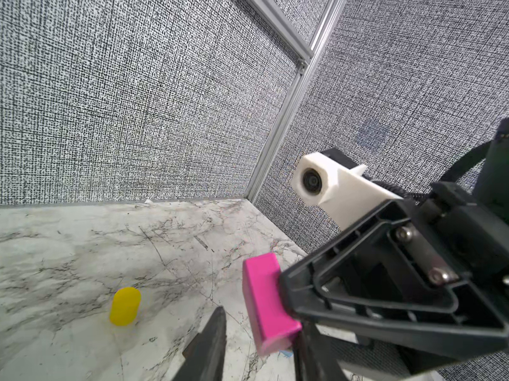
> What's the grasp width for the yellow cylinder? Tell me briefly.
Looks like 0.030 meters.
